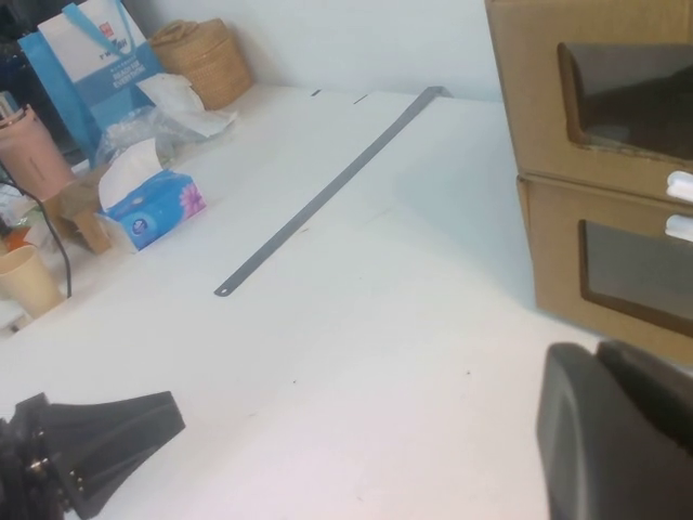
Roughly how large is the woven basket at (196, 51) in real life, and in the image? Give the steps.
Physical size: about 22.0 cm
Edges: (174, 22), (237, 98)
Apparent size = sqrt((237 - 174)^2 + (98 - 22)^2) = 99 px
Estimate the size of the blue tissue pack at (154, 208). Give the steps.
Physical size: about 15.5 cm
Edges: (109, 237), (193, 183)
Apparent size = sqrt((193 - 109)^2 + (237 - 183)^2) = 100 px
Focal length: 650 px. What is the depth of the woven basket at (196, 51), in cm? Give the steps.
Depth = focal length * physical size / apparent size = 650 * 22.0 / 99 = 144.4 cm
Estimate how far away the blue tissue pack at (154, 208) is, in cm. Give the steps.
Depth = focal length * physical size / apparent size = 650 * 15.5 / 100 = 100.8 cm
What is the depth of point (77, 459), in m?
0.40
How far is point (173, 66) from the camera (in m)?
1.40
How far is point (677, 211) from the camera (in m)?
0.45
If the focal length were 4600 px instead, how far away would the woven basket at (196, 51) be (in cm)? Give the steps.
Depth = focal length * physical size / apparent size = 4600 * 22.0 / 99 = 1022.2 cm
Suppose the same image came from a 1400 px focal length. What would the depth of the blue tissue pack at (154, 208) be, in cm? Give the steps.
Depth = focal length * physical size / apparent size = 1400 * 15.5 / 100 = 217.0 cm
